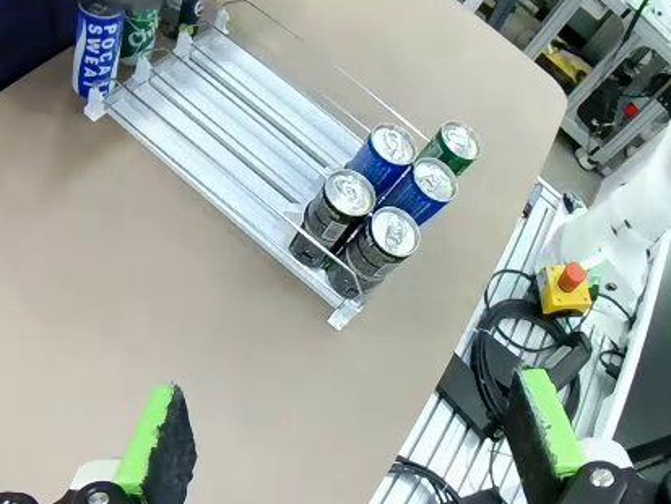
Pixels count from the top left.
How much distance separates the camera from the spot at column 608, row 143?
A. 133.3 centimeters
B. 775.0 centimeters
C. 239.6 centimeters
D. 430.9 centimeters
C. 239.6 centimeters
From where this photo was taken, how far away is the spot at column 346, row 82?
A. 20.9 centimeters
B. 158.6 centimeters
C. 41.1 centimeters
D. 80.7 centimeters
D. 80.7 centimeters
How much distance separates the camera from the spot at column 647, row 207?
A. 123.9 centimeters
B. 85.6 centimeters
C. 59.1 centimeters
B. 85.6 centimeters
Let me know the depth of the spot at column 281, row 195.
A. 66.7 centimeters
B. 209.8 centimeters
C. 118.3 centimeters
A. 66.7 centimeters
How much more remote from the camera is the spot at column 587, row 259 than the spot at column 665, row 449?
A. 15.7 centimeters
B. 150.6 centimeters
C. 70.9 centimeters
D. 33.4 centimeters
D. 33.4 centimeters
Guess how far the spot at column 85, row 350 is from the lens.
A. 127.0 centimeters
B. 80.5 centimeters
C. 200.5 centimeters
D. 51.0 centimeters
D. 51.0 centimeters
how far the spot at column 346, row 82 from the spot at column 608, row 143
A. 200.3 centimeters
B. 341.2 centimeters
A. 200.3 centimeters
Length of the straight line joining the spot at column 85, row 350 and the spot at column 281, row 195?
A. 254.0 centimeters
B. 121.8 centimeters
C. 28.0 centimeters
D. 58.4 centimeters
C. 28.0 centimeters
